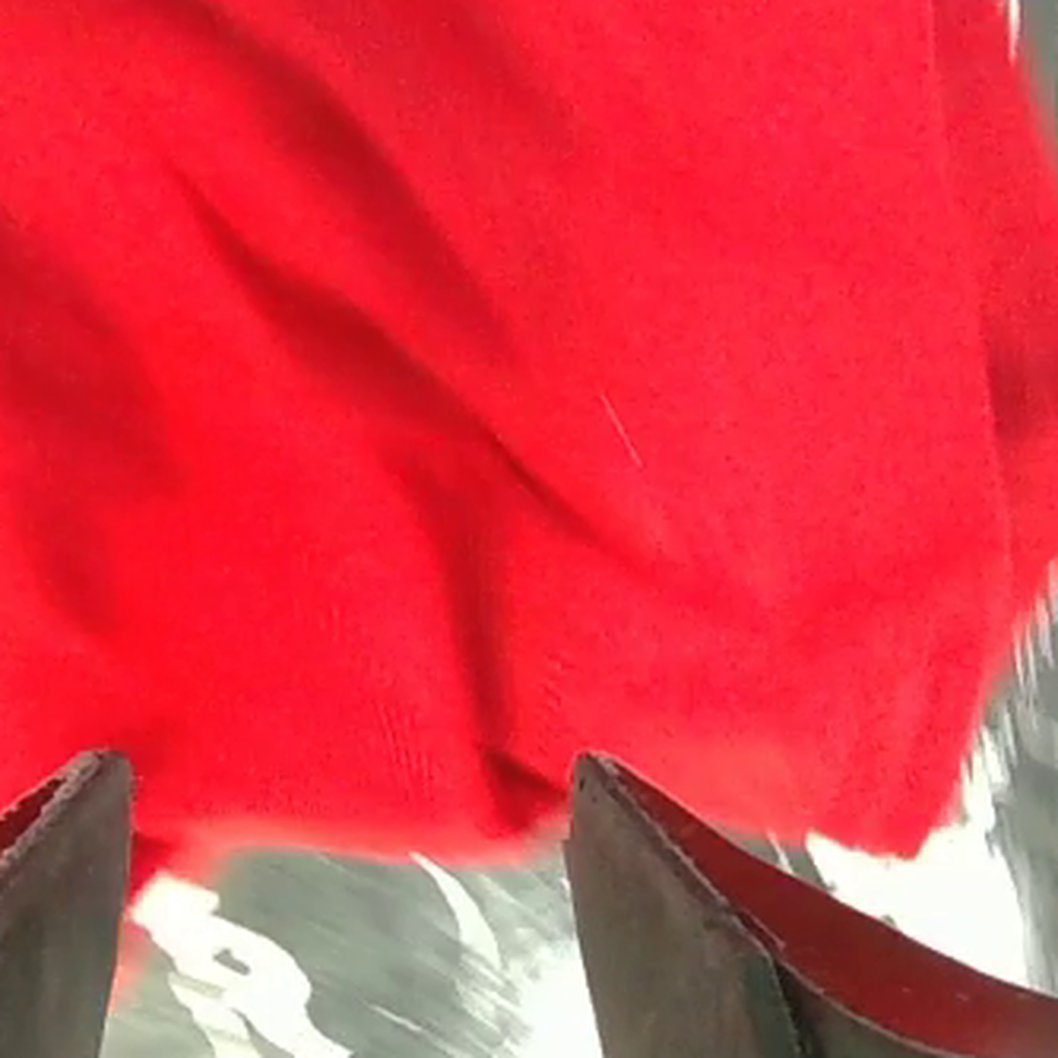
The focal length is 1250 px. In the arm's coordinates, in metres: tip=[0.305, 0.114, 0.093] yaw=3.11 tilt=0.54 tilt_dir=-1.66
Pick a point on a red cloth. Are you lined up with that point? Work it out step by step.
Red cloth: at (369, 334)
Spot straight below the gripper: (335, 601)
Gap right in the image ≈ 0.007 m
Gap up in the image ≈ 0.045 m
Image right, in the arm's axes = (cos(yaw), sin(yaw)) = (cos(3.11), sin(3.11)) = (-1.000, 0.032)
Image up, in the arm's axes = (-sin(yaw), cos(yaw)) = (-0.032, -1.000)
Move = gap right · image right + gap up · image up = 0.007 · (-1.000, 0.032) + 0.045 · (-0.032, -1.000) = (-0.008, -0.045) m
Goal = tip + move = (0.305, 0.114) + (-0.008, -0.045) = (0.297, 0.069) m
Distance to move = √((-0.008)² + (-0.045)²) = 0.046 m
Lined up (within 0.02 m)? 0.046 ≥ 0.02, so no
